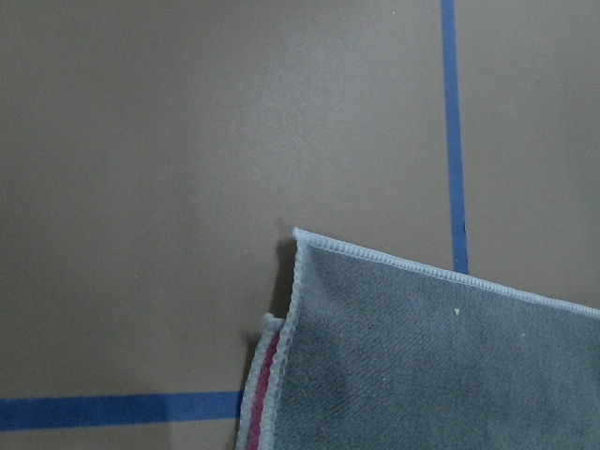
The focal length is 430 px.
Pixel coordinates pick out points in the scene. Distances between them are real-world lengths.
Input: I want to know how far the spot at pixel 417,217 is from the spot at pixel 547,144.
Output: 11.8cm
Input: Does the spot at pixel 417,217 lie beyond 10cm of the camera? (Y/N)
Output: Y
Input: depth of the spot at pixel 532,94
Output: 27.4cm
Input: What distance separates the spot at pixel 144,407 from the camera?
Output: 15.7cm
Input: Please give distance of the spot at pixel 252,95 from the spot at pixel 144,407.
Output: 13.5cm
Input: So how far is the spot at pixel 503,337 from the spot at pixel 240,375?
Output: 14.2cm
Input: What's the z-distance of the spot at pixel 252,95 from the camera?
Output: 19.5cm
